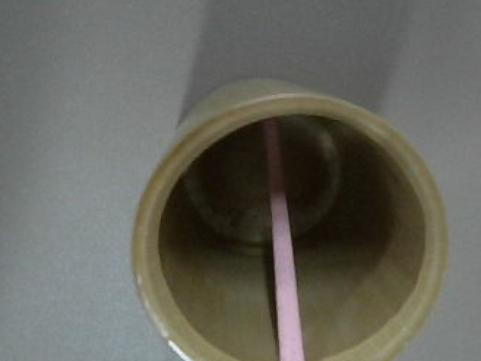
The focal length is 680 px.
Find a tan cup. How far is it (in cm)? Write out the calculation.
Location: (347, 319)
Opposite edges: (148, 185), (431, 303)
Span in pixels = sqrt((431 - 148)^2 + (303 - 185)^2) = 307 px
True span ≈ 8.5 cm
Depth = focal length * true span / span in pixels = 680 * 8.5 / 307 = 18.8 cm
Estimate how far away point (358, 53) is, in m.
0.292
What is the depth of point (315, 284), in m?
0.242
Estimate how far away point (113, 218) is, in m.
0.302
